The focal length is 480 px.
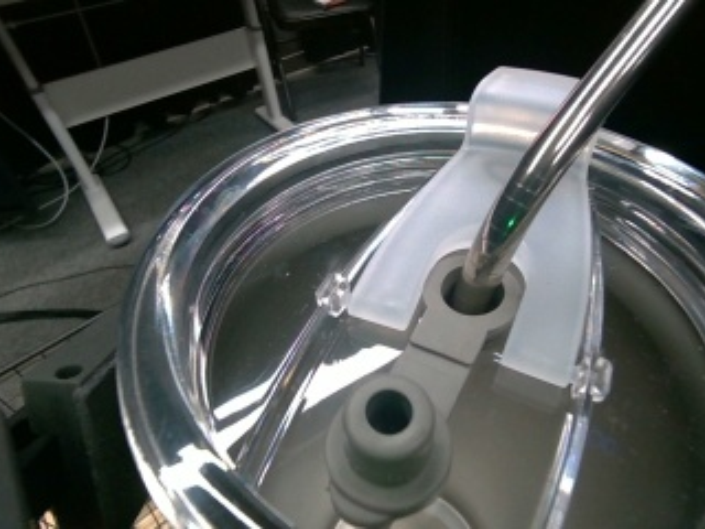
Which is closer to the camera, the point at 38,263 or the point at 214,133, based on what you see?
the point at 38,263

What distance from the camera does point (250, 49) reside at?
75.69 inches

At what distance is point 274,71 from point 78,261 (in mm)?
1143

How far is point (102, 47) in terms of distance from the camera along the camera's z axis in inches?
68.32

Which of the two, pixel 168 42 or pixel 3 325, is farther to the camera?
pixel 168 42

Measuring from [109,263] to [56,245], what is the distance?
23.6 cm

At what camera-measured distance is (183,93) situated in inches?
84.19

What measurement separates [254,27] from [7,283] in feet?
3.932

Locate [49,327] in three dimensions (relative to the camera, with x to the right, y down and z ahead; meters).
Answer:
(-0.798, 0.167, 1.339)

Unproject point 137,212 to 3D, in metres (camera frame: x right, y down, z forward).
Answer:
(-0.723, -0.176, 1.691)

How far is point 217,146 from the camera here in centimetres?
197.4

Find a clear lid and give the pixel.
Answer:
[503, 331]

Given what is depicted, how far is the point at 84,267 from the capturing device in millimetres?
1511

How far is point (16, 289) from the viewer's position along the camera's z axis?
147.2 cm

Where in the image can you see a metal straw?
[558,133]

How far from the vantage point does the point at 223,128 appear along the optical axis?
2.086 meters

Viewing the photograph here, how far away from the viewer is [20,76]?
1.586 meters

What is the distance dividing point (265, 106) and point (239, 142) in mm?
214
